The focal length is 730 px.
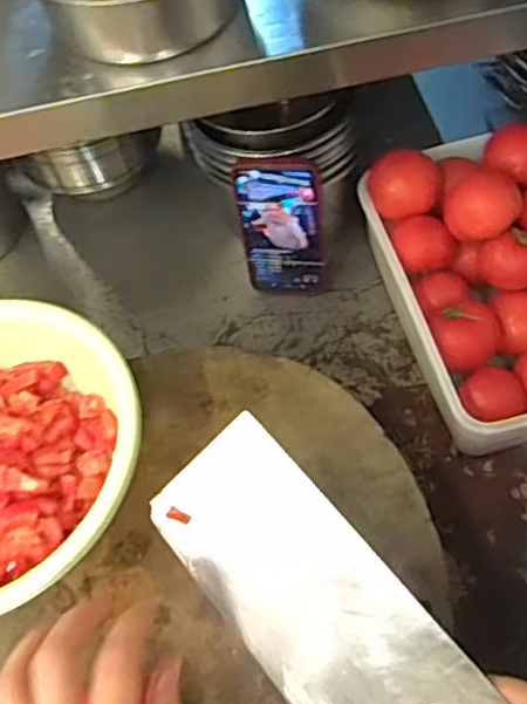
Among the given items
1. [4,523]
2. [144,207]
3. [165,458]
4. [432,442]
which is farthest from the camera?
[144,207]

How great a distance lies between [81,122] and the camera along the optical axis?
751 millimetres

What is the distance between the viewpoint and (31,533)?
53.6cm

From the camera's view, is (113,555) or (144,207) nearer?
(113,555)

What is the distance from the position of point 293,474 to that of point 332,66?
0.473 m

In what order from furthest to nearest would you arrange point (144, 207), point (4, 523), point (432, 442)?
point (144, 207), point (432, 442), point (4, 523)

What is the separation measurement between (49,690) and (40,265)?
0.553 metres

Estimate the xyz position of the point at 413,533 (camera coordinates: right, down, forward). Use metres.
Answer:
(0.110, 0.130, 0.531)

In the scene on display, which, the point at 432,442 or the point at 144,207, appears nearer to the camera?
the point at 432,442

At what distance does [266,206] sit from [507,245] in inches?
8.61

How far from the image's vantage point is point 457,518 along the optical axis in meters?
0.614

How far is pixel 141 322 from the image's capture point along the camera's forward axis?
29.71 inches

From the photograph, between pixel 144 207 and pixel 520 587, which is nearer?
pixel 520 587

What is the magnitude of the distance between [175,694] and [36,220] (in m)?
0.584

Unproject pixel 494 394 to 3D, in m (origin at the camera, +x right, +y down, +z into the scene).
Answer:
(0.196, 0.035, 0.602)

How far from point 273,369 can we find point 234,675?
227 mm

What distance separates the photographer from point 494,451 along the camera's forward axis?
633 mm

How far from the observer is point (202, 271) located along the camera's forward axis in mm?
770

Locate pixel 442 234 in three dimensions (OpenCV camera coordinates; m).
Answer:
(0.163, -0.107, 0.641)

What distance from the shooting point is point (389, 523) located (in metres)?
0.536

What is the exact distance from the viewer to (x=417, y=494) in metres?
0.547

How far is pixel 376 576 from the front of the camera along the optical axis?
0.407 metres

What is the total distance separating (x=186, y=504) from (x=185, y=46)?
0.324 meters
